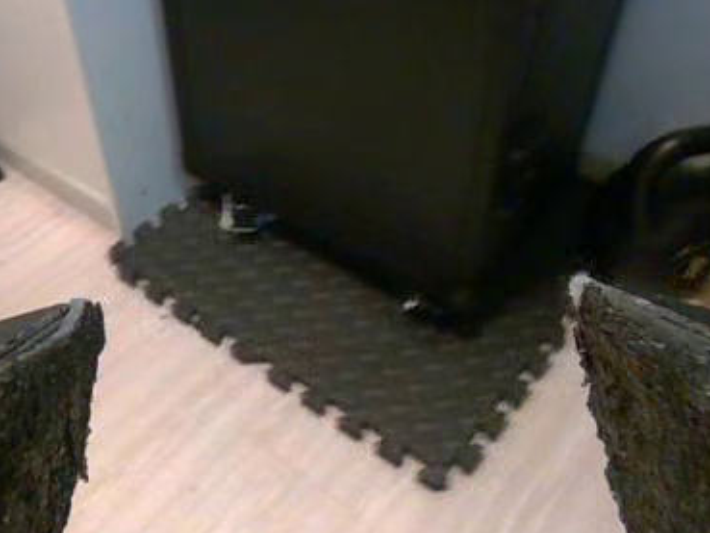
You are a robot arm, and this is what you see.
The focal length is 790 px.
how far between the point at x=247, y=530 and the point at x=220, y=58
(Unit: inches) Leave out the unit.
21
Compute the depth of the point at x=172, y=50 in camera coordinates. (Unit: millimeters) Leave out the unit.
950
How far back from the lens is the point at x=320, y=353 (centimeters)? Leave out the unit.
96
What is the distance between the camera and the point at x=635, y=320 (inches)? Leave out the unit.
4
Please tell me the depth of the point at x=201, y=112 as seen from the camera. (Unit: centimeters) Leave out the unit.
99
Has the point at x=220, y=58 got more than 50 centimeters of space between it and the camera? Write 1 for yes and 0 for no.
1
